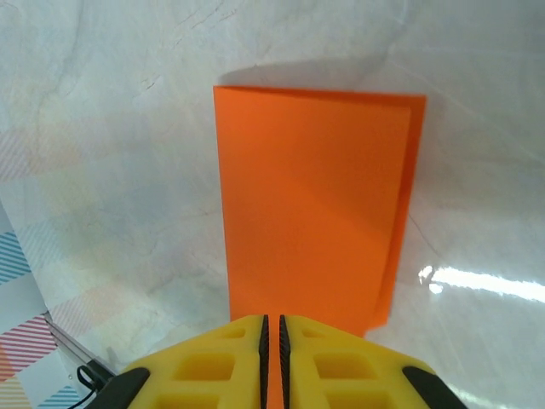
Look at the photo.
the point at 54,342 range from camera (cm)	67.0
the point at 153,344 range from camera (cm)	32.9
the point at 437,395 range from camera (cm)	5.4
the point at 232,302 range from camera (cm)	21.0
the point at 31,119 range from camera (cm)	33.2
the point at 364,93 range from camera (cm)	11.7
